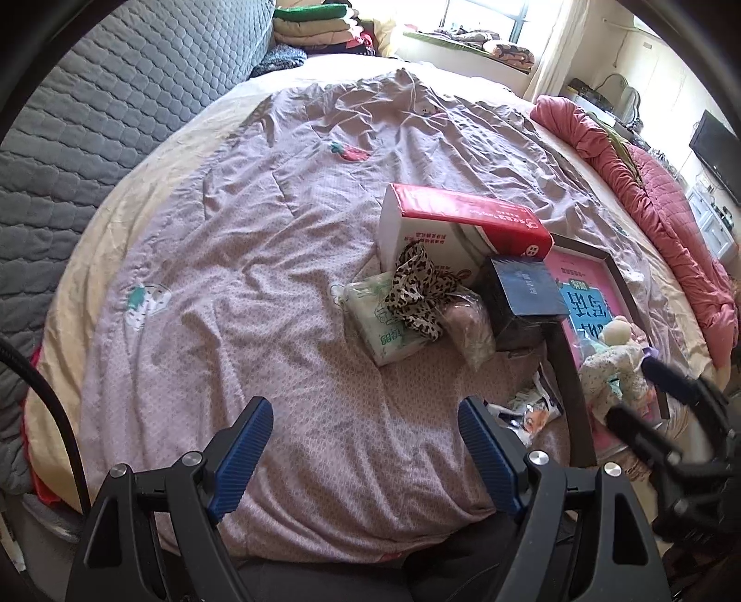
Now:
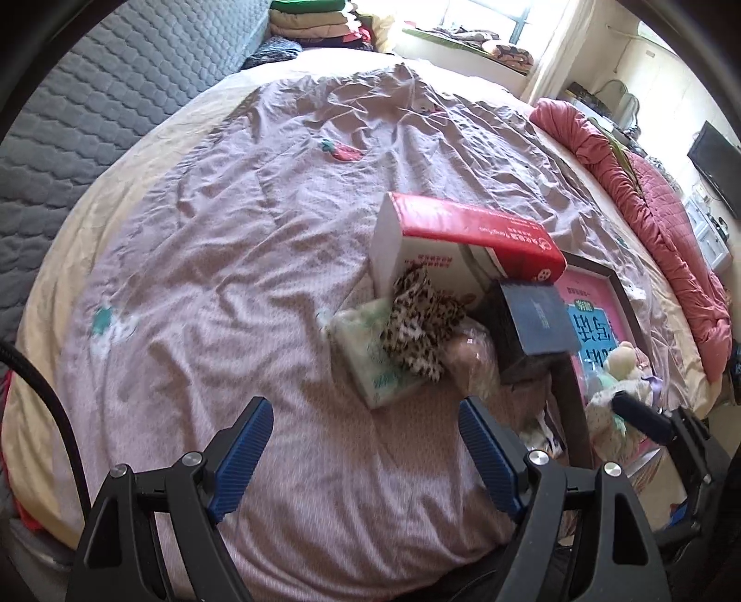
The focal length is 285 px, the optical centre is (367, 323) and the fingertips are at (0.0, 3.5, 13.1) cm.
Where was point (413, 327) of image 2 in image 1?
[413, 291]
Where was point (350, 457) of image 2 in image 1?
[360, 407]
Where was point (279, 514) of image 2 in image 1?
[295, 458]
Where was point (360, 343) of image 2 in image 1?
[368, 307]
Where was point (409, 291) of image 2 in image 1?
[408, 261]
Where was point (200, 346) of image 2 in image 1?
[229, 314]
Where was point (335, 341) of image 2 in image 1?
[348, 308]
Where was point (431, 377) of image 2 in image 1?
[430, 334]
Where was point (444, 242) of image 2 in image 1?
[438, 222]
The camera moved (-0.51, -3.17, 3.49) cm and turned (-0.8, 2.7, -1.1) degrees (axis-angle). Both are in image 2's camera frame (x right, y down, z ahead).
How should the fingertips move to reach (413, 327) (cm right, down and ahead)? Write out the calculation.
Match in image 1: (413, 291)
Lens distortion: small
Corrected for the turn = (413, 291) rotated by (0.8, -2.7, 1.1) degrees = (400, 288)
Shift in y = 288 − 327 = -39 px
Pixels from centre = 288 − 323 = -35 px
Depth = (focal length × move down − pixels from centre × move ahead) / shift = (285 × (-3.17) − (-35) × 3.49) / (-39) = (-903.45 − (-122.15)) / (-39) = -781.3 / (-39) = 20.0 cm
Right of the camera = (x − centre x) × depth / focal length = (413 − 367) × 20.0 / 285 = 3.2 cm
Down from the camera = (y − centre y) × depth / focal length = (327 − 323) × 20.0 / 285 = 0.3 cm
Offset = (right, down, depth) − fingertips = (3.2, 0.3, 20.0) − (0.0, 3.5, 13.1) = (3.2, -3.2, 6.9) cm
Is that point where the fingertips would close? no
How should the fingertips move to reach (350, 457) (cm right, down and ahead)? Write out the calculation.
Match in image 1: (360, 407)
Lens distortion: too large to triangulate
Depth ≈ 18.5 cm
Right of the camera ≈ -1.2 cm
Down from the camera ≈ 9.4 cm
Offset = (right, down, depth) − fingertips = (-1.2, 9.4, 18.5) − (0.0, 3.5, 13.1) = (-1.2, 5.9, 5.4) cm
Is that point where the fingertips would close? no
